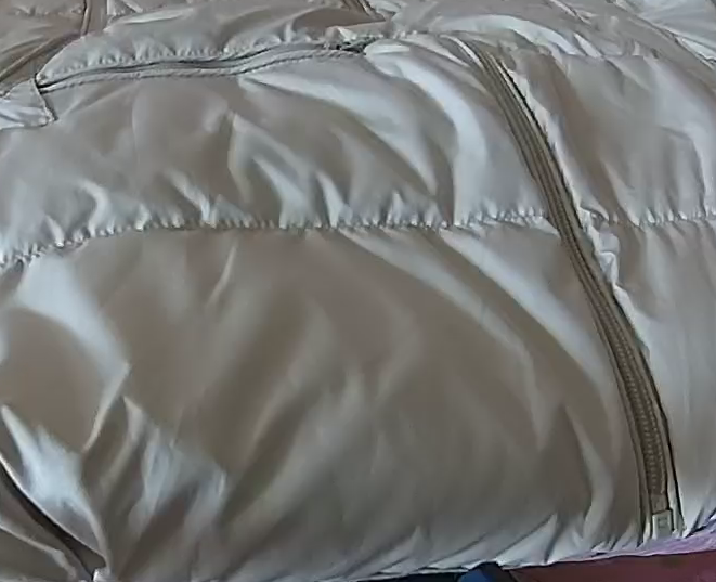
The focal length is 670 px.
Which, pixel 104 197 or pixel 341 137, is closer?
pixel 104 197

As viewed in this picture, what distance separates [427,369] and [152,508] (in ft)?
0.212

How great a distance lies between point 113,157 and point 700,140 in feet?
0.724

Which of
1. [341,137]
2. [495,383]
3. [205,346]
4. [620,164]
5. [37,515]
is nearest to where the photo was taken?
[37,515]

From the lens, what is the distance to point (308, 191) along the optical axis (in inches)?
7.09

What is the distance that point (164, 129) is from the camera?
182mm

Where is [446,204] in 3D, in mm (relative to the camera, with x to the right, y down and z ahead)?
(26, -25, 190)

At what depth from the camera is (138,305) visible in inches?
5.22

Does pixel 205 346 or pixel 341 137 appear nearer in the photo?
pixel 205 346

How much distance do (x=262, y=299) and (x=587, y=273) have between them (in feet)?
0.330

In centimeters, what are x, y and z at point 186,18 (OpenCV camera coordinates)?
(-6.1, -11.0, 24.4)

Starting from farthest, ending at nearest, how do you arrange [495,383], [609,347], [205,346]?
1. [609,347]
2. [495,383]
3. [205,346]

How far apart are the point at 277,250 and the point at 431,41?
12.6 cm

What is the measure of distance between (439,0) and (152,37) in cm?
18.9

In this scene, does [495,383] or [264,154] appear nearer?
[495,383]

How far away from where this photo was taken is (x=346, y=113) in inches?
8.19

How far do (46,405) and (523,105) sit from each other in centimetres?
18.7

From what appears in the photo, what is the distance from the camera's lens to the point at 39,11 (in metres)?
0.293

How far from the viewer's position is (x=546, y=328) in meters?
0.167

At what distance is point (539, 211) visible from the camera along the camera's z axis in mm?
196

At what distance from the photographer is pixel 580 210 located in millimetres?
205

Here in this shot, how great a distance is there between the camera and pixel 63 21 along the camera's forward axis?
0.924 ft

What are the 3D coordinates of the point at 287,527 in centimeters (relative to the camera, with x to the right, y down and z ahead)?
(-1.2, 4.2, 11.3)
